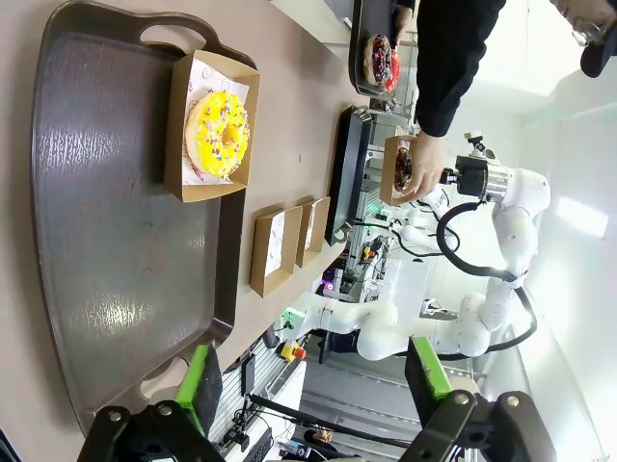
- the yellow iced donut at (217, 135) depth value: 0.3 metres.
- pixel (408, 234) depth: 2.8 metres.
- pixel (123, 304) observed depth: 0.3 metres.
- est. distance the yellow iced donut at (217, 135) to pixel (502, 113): 5.1 metres.
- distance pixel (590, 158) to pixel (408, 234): 1.8 metres.
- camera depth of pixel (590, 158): 2.3 metres.
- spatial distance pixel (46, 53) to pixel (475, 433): 0.3 metres.
